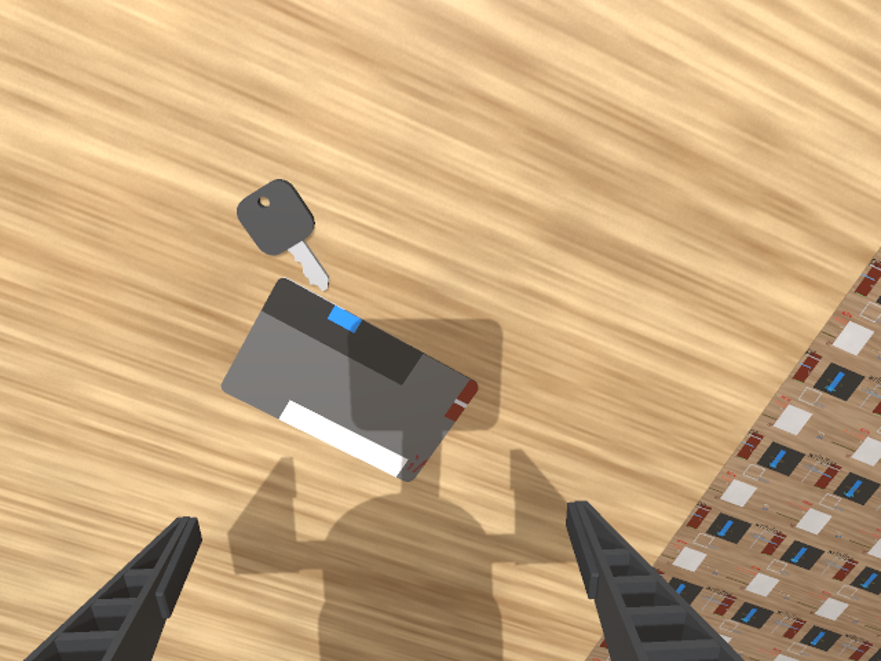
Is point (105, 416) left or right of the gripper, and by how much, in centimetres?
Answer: Left 11.5 centimetres.
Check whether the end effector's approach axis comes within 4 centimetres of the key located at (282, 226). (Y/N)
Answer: N.
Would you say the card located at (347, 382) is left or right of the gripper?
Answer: Left.
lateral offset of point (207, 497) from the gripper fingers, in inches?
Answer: Left 3.2 inches.
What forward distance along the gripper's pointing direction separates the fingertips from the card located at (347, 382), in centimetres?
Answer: 10.0 centimetres.
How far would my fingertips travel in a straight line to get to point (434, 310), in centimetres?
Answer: 10.3 centimetres.
